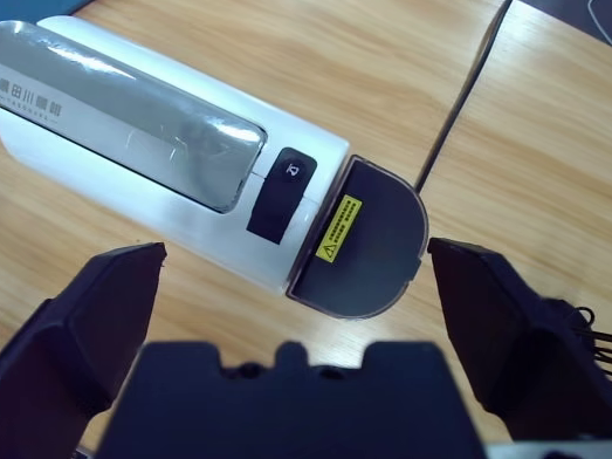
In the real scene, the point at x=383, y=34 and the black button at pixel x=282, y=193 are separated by 338 mm, point to point.
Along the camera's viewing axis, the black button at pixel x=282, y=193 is 180 mm out.
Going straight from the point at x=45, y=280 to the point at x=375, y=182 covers 392 mm.
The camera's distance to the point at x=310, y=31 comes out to 428 mm.
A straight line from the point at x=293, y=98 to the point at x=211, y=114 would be 251 mm long.
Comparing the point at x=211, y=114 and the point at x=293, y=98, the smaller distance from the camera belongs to the point at x=211, y=114.
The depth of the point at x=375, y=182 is 235 mm.
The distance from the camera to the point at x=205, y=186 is 181 mm.
